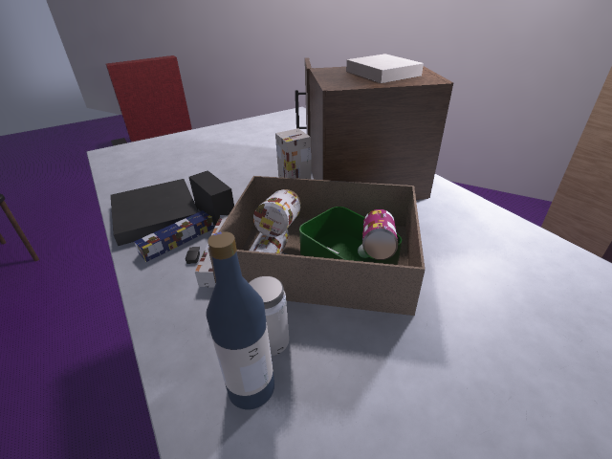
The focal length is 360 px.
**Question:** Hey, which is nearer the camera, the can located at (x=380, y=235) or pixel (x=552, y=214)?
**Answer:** The can located at (x=380, y=235), by the look of it.

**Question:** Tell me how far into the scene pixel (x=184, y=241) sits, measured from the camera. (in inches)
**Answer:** Depth: 35.2 inches.

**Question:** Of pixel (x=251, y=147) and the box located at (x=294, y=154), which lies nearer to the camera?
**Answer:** The nearer one is the box located at (x=294, y=154).

